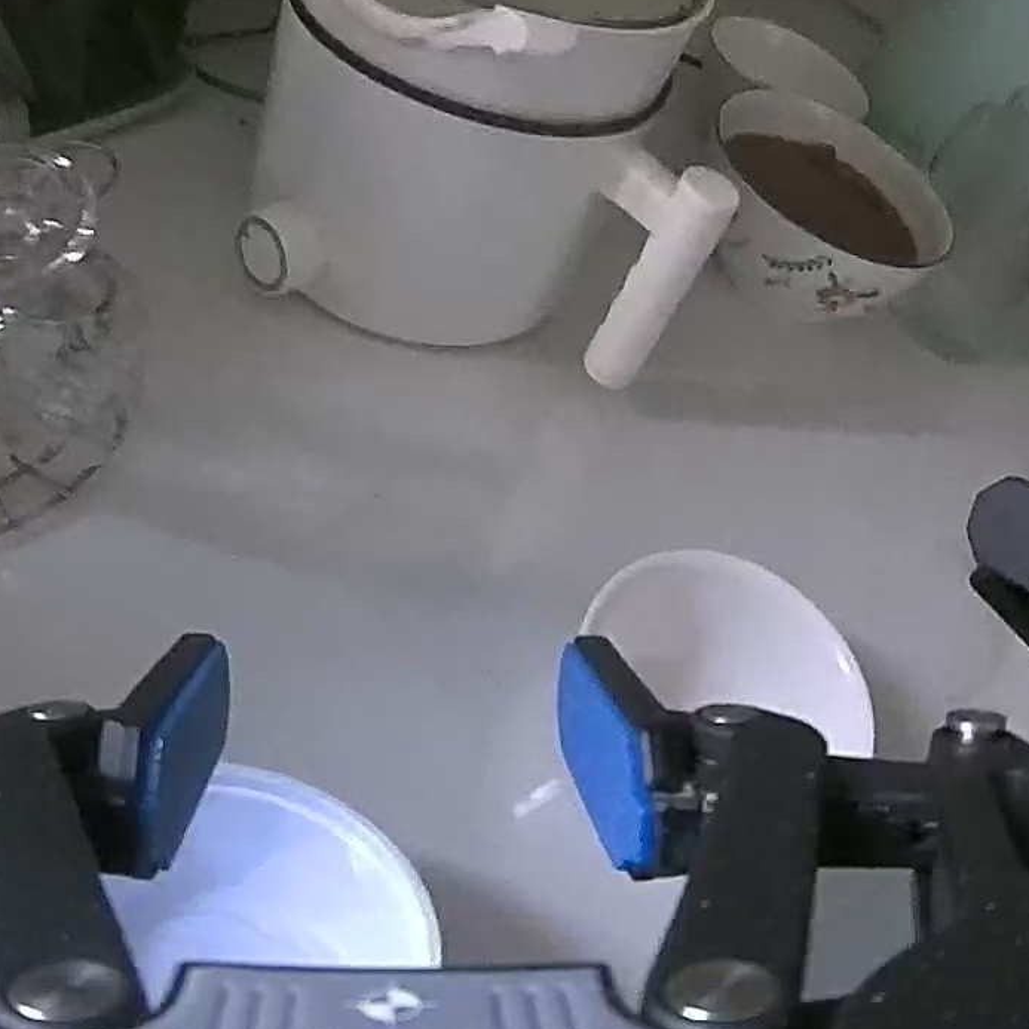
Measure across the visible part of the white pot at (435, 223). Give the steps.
Real span: about 19.3 cm
Edge pixels: (260, 140), (694, 277)
Span in pixels = sqrt((694 - 260)^2 + (277 - 140)^2) = 455 px
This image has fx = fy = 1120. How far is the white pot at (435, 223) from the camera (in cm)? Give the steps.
Depth = focal length * real span / span in pixels = 1120 * 19.3 / 455 = 47.5 cm
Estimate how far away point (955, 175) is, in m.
0.592
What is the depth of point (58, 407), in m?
0.358
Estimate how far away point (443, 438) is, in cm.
47.3
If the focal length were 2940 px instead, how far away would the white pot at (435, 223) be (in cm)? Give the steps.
Depth = focal length * real span / span in pixels = 2940 * 19.3 / 455 = 124.7 cm
